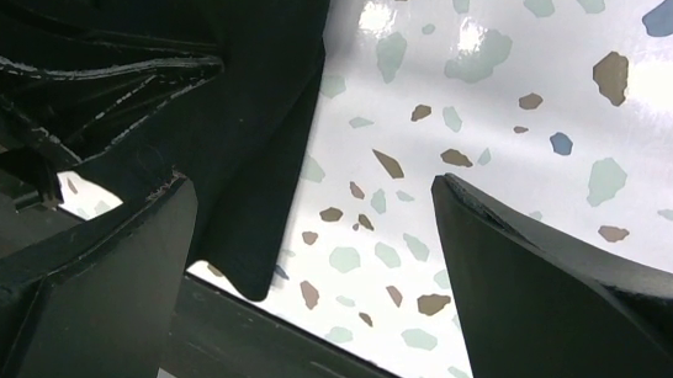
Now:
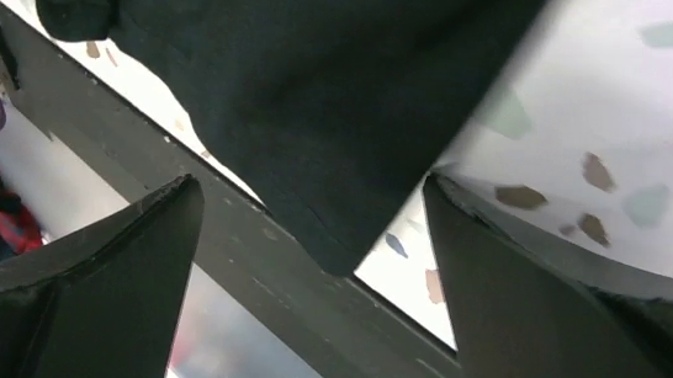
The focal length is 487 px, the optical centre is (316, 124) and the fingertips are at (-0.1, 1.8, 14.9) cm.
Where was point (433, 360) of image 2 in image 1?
[322, 358]
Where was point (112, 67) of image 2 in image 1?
[72, 194]
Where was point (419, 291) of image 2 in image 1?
[300, 302]
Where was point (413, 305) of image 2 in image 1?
[299, 316]
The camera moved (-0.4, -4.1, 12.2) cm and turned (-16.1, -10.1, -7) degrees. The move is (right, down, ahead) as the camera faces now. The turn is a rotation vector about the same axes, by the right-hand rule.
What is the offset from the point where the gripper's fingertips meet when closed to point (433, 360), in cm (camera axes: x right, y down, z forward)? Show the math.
Match in image 1: (322, 358)
Lens distortion: small
Without the rotation = (322, 358) rotated by (16.1, 10.1, 7) degrees = (386, 212)
Disparity in y = 212 - 360 = -148 px
Pixels from centre = 212 - 124 = 88 px
Depth = (focal length · move down - pixels from centre · move ahead) / disparity = (487 · (-4.1) - 88 · 12.2) / (-148) = (-1996.7 - 1073.6) / (-148) = -3070.3 / (-148) = 20.7 cm
Right of the camera = (x - centre x) · depth / focal length = (433 - 316) · 20.7 / 487 = 5.0 cm
Down from the camera = (y - centre y) · depth / focal length = (360 - 124) · 20.7 / 487 = 10.0 cm
Offset = (right, down, depth) - fingertips = (5.0, 10.0, 20.7) - (-0.1, 1.8, 14.9) = (5.1, 8.2, 5.8) cm
If I closed now, would that point be between the fingertips? no
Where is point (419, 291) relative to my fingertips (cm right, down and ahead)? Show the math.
Match in image 1: (300, 302)
Lens distortion: small
Without the rotation = (300, 302) rotated by (16.1, 10.1, 7) degrees = (373, 161)
Disparity in y = 161 - 291 = -130 px
Pixels from centre = 161 - 124 = 37 px
Depth = (focal length · move down - pixels from centre · move ahead) / disparity = (487 · (-4.1) - 37 · 12.2) / (-130) = (-1996.7 - 451.4) / (-130) = -2448.1 / (-130) = 18.8 cm
Right of the camera = (x - centre x) · depth / focal length = (419 - 316) · 18.8 / 487 = 4.0 cm
Down from the camera = (y - centre y) · depth / focal length = (291 - 124) · 18.8 / 487 = 6.4 cm
Offset = (right, down, depth) - fingertips = (4.0, 6.4, 18.8) - (-0.1, 1.8, 14.9) = (4.1, 4.6, 3.9) cm
If I closed now, would that point be between the fingertips? no
